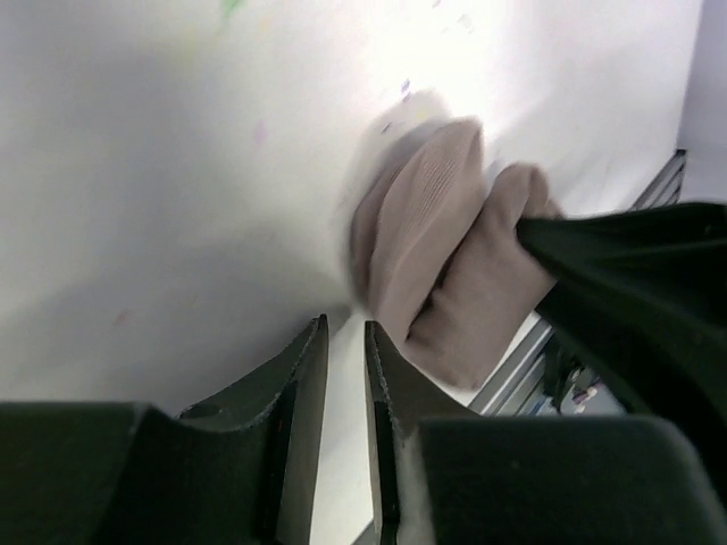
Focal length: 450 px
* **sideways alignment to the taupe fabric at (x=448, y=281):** 1.6 in right
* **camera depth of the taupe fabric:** 7.1 in
